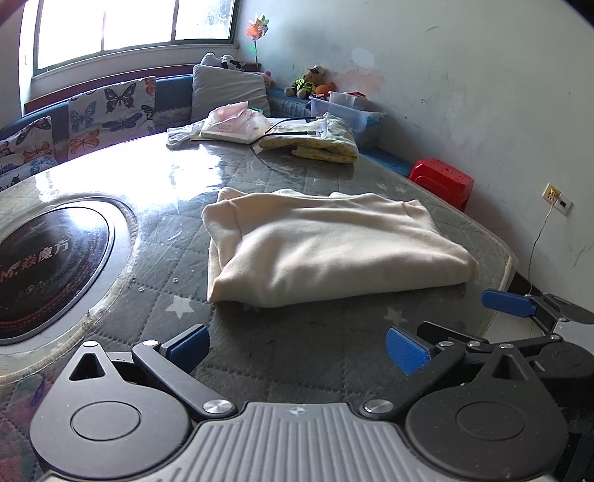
What's the range from the camera to the surface at (130, 122)?
=> 1.33 m.
From where this photo was taken, how far away is the surface at (329, 64)?
=> 1.62 m.
For this image, is the camera closer to the surface at (472, 161) or not, when compared with the surface at (267, 80)? Return a boolean.
=> True
What depth does the camera see the surface at (199, 79) at?
=> 1.53 m.
